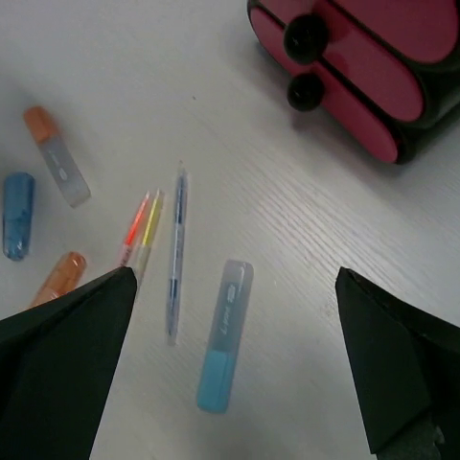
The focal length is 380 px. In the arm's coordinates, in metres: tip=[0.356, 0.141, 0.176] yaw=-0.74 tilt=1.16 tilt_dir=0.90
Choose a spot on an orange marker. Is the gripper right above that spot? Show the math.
Orange marker: pixel (66, 273)
Where the gripper would land: (271, 309)
Gap right in the picture ~ -0.183 m
Gap up in the picture ~ 0.031 m
Picture right, in the arm's axes = (cos(yaw), sin(yaw)) = (cos(-0.74), sin(-0.74)) = (0.738, -0.674)
Picture up, in the arm's axes = (-sin(yaw), cos(yaw)) = (0.674, 0.738)
Move = gap right * picture right + gap up * picture up = -0.183 * (0.738, -0.674) + 0.031 * (0.674, 0.738) = (-0.114, 0.146) m
New position = tip + move = (0.356, 0.141) + (-0.114, 0.146) = (0.242, 0.287) m
Length of the move = sqrt((-0.114)**2 + 0.146**2) = 0.185 m
Lined up (within 0.02 m)? 0.185 >= 0.02, so no
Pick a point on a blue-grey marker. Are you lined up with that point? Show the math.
Blue-grey marker: pixel (233, 301)
Where the gripper would land: (271, 309)
Gap right in the picture ~ -0.030 m
Gap up in the picture ~ 0.006 m
Picture right, in the arm's axes = (cos(yaw), sin(yaw)) = (cos(-0.74), sin(-0.74)) = (0.738, -0.674)
Picture up, in the arm's axes = (-sin(yaw), cos(yaw)) = (0.674, 0.738)
Move = gap right * picture right + gap up * picture up = -0.030 * (0.738, -0.674) + 0.006 * (0.674, 0.738) = (-0.018, 0.025) m
New position = tip + move = (0.356, 0.141) + (-0.018, 0.025) = (0.338, 0.166) m
Length of the move = sqrt((-0.018)**2 + 0.025**2) = 0.031 m
Lined up (within 0.02 m)? 0.031 >= 0.02, so no
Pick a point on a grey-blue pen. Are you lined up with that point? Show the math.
Grey-blue pen: pixel (181, 181)
Where the gripper would land: (271, 309)
Gap right in the picture ~ -0.082 m
Gap up in the picture ~ 0.115 m
Picture right, in the arm's axes = (cos(yaw), sin(yaw)) = (cos(-0.74), sin(-0.74)) = (0.738, -0.674)
Picture up, in the arm's axes = (-sin(yaw), cos(yaw)) = (0.674, 0.738)
Move = gap right * picture right + gap up * picture up = -0.082 * (0.738, -0.674) + 0.115 * (0.674, 0.738) = (0.017, 0.140) m
New position = tip + move = (0.356, 0.141) + (0.017, 0.140) = (0.373, 0.281) m
Length of the move = sqrt(0.017**2 + 0.140**2) = 0.141 m
Lined up (within 0.02 m)? 0.141 >= 0.02, so no
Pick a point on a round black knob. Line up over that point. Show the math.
Round black knob: pixel (305, 38)
Where the gripper would land: (271, 309)
Gap right in the picture ~ 0.032 m
Gap up in the picture ~ 0.165 m
Picture right, in the arm's axes = (cos(yaw), sin(yaw)) = (cos(-0.74), sin(-0.74)) = (0.738, -0.674)
Picture up, in the arm's axes = (-sin(yaw), cos(yaw)) = (0.674, 0.738)
Move = gap right * picture right + gap up * picture up = 0.032 * (0.738, -0.674) + 0.165 * (0.674, 0.738) = (0.135, 0.100) m
New position = tip + move = (0.356, 0.141) + (0.135, 0.100) = (0.491, 0.241) m
Length of the move = sqrt(0.135**2 + 0.100**2) = 0.168 m
Lined up already (within 0.02 m)? 0.168 >= 0.02, so no
